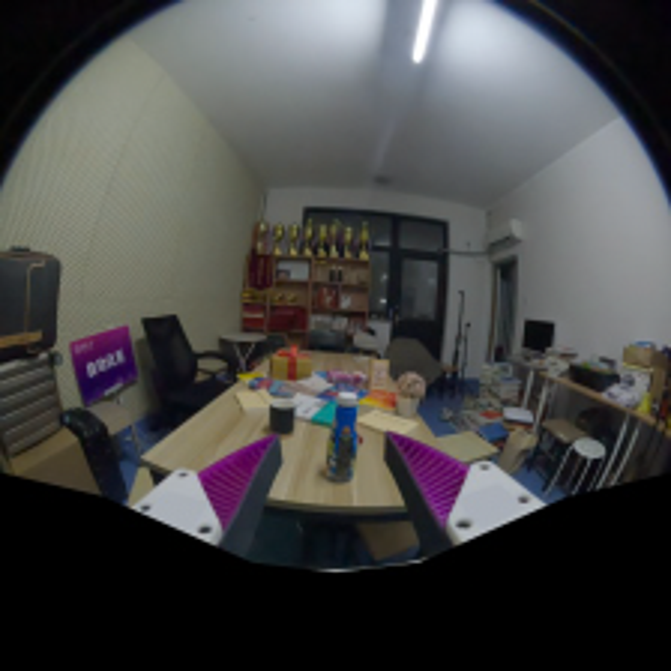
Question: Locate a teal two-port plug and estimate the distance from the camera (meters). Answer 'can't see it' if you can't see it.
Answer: can't see it

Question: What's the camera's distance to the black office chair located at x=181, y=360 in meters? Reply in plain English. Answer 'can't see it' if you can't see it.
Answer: As far as I can tell, the black office chair located at x=181, y=360 is 1.75 m from the camera.

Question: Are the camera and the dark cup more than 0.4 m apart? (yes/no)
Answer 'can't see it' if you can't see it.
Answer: yes

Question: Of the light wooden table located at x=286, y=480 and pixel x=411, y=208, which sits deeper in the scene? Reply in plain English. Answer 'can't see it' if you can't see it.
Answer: Comparing how far the light wooden table located at x=286, y=480 and pixel x=411, y=208 are from the camera, the farther is pixel x=411, y=208.

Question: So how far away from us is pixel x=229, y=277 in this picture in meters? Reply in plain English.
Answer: The camera is separated from pixel x=229, y=277 by 3.23 m.

